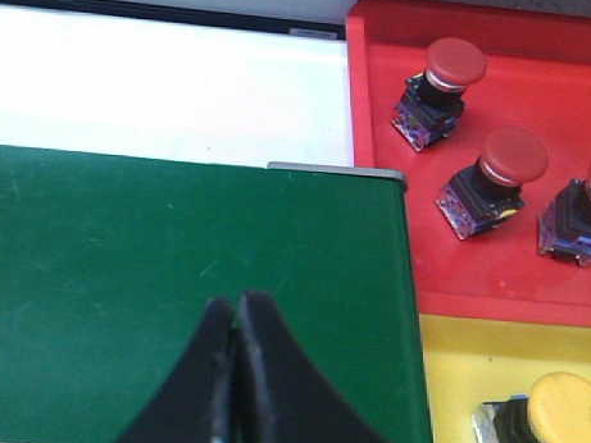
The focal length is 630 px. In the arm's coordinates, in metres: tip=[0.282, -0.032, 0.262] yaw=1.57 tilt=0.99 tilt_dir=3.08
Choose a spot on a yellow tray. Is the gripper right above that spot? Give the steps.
Yellow tray: pixel (480, 361)
Where the gripper would land: below the picture
Error right in the picture ≈ 0.158 m
Error up in the picture ≈ 0.085 m
Picture right, in the arm's axes = (cos(yaw), sin(yaw)) = (cos(1.57), sin(1.57)) = (0.001, 1.000)
Picture up, in the arm's axes = (-sin(yaw), cos(yaw)) = (-1.000, 0.001)
Move = error right × picture right + error up × picture up = 0.158 × (0.001, 1.000) + 0.085 × (-1.000, 0.001) = (-0.085, 0.158) m
Goal = tip + move = (0.282, -0.032) + (-0.085, 0.158) = (0.197, 0.126) m
Length of the move = √((-0.085)² + 0.158²) = 0.179 m
Lined up (within 0.02 m)? 0.179 ≥ 0.02, so no
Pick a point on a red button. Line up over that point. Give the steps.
Red button: pixel (513, 155)
Where the gripper would land: below the picture
Error right in the picture ≈ 0.167 m
Error up in the picture ≈ 0.174 m
Picture right, in the arm's axes = (cos(yaw), sin(yaw)) = (cos(1.57), sin(1.57)) = (0.001, 1.000)
Picture up, in the arm's axes = (-sin(yaw), cos(yaw)) = (-1.000, 0.001)
Move = error right × picture right + error up × picture up = 0.167 × (0.001, 1.000) + 0.174 × (-1.000, 0.001) = (-0.174, 0.167) m
Goal = tip + move = (0.282, -0.032) + (-0.174, 0.167) = (0.108, 0.135) m
Length of the move = √((-0.174)² + 0.167²) = 0.241 m
Lined up already (within 0.02 m)? 0.241 ≥ 0.02, so no
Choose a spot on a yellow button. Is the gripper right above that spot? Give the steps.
Yellow button: pixel (571, 415)
Where the gripper would land: below the picture
Error right in the picture ≈ 0.159 m
Error up in the picture ≈ 0.036 m
Picture right, in the arm's axes = (cos(yaw), sin(yaw)) = (cos(1.57), sin(1.57)) = (0.001, 1.000)
Picture up, in the arm's axes = (-sin(yaw), cos(yaw)) = (-1.000, 0.001)
Move = error right × picture right + error up × picture up = 0.159 × (0.001, 1.000) + 0.036 × (-1.000, 0.001) = (-0.036, 0.159) m
Goal = tip + move = (0.282, -0.032) + (-0.036, 0.159) = (0.246, 0.127) m
Length of the move = √((-0.036)² + 0.159²) = 0.163 m
Lined up (within 0.02 m)? 0.163 ≥ 0.02, so no
